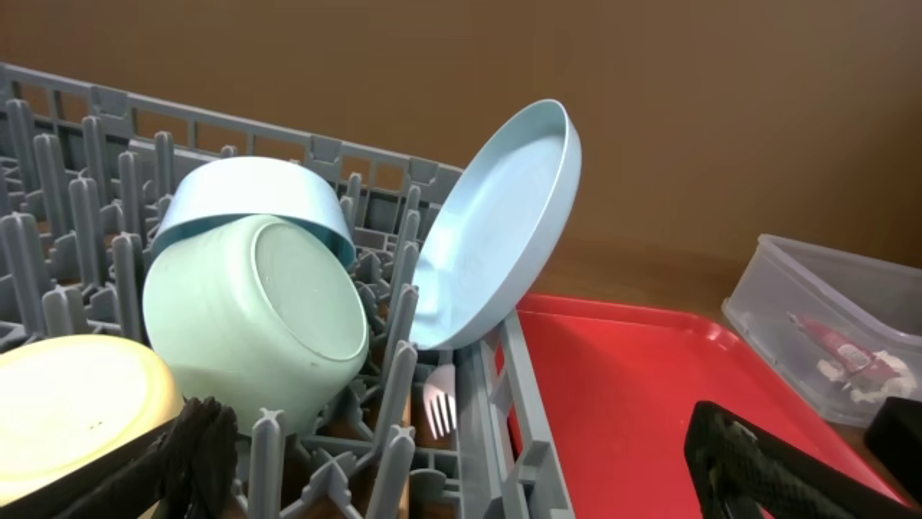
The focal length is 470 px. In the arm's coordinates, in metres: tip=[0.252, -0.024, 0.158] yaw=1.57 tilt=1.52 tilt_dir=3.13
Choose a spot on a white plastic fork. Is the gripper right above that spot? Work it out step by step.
White plastic fork: pixel (441, 404)
Spot straight below the gripper: below the image
Gap right in the image ≈ 0.026 m
Gap up in the image ≈ 0.143 m
Image right, in the arm's axes = (cos(yaw), sin(yaw)) = (cos(1.57), sin(1.57)) = (0.001, 1.000)
Image up, in the arm's axes = (-sin(yaw), cos(yaw)) = (-1.000, 0.001)
Move = gap right × image right + gap up × image up = 0.026 × (0.001, 1.000) + 0.143 × (-1.000, 0.001) = (-0.143, 0.026) m
Goal = tip + move = (0.252, -0.024) + (-0.143, 0.026) = (0.109, 0.002) m
Distance to move = √((-0.143)² + 0.026²) = 0.145 m
Lined up (within 0.02 m)? 0.145 ≥ 0.02, so no
